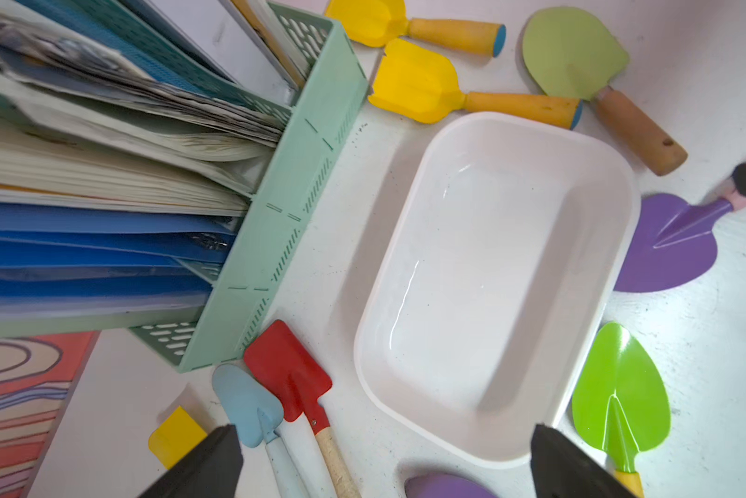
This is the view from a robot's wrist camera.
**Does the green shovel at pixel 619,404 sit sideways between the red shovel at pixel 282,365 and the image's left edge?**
no

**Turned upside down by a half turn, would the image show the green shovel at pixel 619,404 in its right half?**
no

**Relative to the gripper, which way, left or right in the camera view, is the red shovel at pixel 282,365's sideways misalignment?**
left

